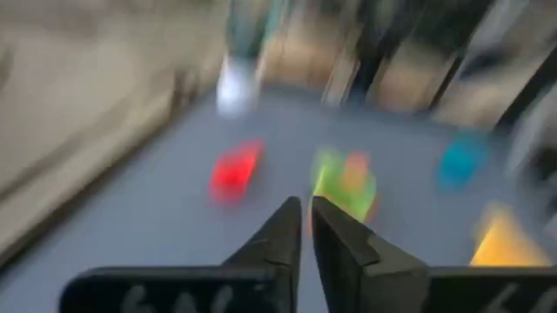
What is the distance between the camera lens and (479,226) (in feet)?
1.399

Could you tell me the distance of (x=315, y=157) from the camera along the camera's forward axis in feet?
1.633

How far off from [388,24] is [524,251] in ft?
1.707

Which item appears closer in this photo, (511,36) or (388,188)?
(388,188)

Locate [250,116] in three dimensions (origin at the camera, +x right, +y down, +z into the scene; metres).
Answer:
(-0.061, -0.085, 0.560)

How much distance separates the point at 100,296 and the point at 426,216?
1.554ft

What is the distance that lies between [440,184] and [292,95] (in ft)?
1.114

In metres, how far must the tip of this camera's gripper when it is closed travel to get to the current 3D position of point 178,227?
0.324

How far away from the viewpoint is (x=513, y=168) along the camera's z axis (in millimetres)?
518

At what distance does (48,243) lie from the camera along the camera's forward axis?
356 millimetres

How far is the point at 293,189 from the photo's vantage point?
448 mm

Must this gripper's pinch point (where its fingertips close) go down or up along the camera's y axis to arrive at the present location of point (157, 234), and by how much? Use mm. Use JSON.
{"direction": "down", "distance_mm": 82}

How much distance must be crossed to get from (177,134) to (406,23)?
56.2 centimetres

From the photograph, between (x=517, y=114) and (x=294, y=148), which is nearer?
(x=294, y=148)

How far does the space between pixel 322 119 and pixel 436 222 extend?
275mm

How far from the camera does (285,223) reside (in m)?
0.080

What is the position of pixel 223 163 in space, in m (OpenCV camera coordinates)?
(-0.097, 0.006, 0.472)

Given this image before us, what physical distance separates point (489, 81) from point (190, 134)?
2.291 feet

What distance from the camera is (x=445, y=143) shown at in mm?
553

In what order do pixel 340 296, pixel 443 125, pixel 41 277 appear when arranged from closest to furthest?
pixel 340 296 → pixel 41 277 → pixel 443 125

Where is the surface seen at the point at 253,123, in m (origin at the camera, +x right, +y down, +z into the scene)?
(-0.053, -0.068, 0.545)

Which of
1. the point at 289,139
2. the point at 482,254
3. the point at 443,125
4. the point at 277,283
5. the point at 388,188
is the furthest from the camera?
the point at 443,125

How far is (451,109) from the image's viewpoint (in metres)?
0.633

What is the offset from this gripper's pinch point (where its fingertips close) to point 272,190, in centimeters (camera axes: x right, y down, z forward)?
(-2.3, 3.1, 33.2)

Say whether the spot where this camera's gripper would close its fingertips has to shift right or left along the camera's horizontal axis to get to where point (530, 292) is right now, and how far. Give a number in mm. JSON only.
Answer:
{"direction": "right", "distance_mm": 22}

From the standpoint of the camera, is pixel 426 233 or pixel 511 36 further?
pixel 511 36

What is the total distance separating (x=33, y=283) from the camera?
32.5 centimetres
